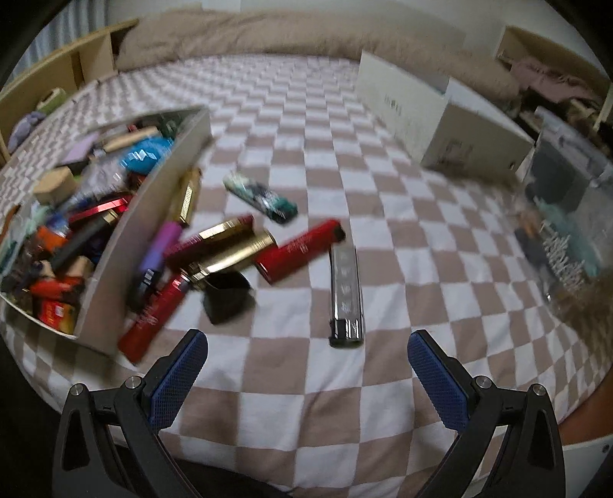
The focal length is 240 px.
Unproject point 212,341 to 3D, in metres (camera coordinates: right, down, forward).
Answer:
(-0.065, 0.052, 0.142)

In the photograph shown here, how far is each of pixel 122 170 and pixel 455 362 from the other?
308 mm

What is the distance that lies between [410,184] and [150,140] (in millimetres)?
317

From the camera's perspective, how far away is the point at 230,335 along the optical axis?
0.146 m

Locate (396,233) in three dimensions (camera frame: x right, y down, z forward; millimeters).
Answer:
(84, -29, 215)

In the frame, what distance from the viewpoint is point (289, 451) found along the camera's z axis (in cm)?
11.0

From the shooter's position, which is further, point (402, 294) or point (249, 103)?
point (249, 103)

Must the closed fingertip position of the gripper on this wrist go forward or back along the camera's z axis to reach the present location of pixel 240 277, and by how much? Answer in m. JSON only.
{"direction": "forward", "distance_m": 0.025}

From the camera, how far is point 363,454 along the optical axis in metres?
0.110

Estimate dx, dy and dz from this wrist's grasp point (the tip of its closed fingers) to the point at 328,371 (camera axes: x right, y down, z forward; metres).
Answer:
(0.011, 0.032, 0.011)

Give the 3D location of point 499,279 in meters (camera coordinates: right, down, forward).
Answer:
(0.210, 0.017, 0.198)

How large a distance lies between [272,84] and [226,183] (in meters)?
0.379

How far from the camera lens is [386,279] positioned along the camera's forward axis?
0.609ft

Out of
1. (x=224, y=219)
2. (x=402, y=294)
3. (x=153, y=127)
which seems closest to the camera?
(x=402, y=294)

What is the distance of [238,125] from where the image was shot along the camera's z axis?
0.984 feet

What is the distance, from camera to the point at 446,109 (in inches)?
8.20

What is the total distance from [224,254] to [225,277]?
33 millimetres

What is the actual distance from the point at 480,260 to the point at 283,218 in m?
0.214

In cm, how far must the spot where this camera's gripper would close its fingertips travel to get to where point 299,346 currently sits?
2.7

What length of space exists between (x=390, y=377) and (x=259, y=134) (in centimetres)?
31.8

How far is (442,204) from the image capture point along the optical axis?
0.250 meters

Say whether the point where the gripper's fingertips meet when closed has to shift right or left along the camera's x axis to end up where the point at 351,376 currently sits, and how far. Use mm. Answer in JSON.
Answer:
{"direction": "right", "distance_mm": 26}

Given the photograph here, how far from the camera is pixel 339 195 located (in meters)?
0.234

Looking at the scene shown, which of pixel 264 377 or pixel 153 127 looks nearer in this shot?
pixel 264 377

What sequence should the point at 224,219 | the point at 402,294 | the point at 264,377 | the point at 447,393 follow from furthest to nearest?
1. the point at 224,219
2. the point at 402,294
3. the point at 264,377
4. the point at 447,393

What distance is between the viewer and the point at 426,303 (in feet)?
0.572

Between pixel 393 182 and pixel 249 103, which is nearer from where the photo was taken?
pixel 393 182
